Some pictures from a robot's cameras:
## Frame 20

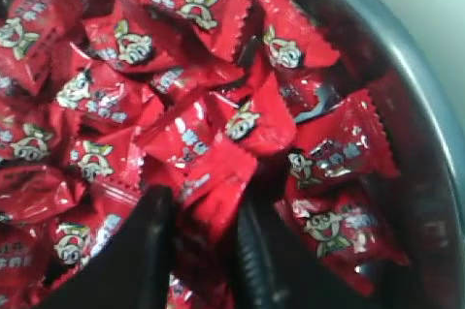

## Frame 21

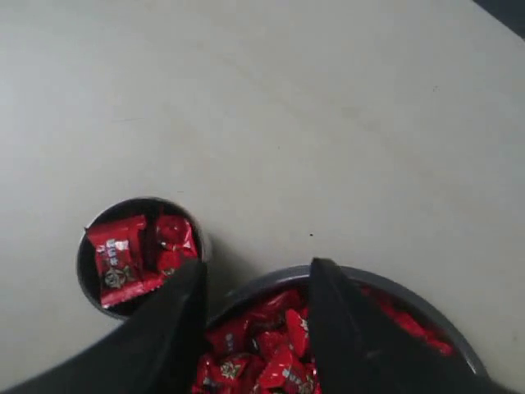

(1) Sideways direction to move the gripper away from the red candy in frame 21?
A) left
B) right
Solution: B) right
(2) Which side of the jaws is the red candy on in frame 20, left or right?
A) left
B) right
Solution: B) right
